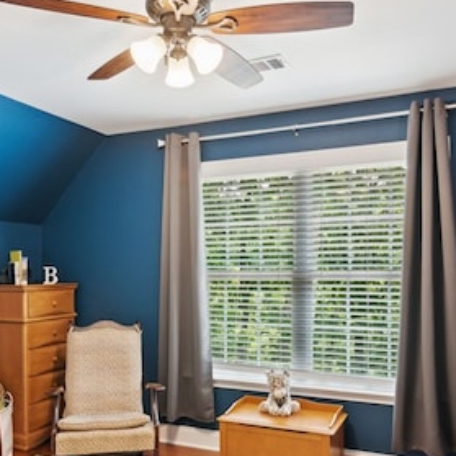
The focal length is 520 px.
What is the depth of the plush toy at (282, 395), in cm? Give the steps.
Edge pixels: (280, 369), (280, 416)
Actual size ≈ 31.6 cm
Size in pixels = 416 − 369 = 47 px
Depth = focal length × actual size / size in pixels = 520 × 31.6 / 47 = 349.6 cm
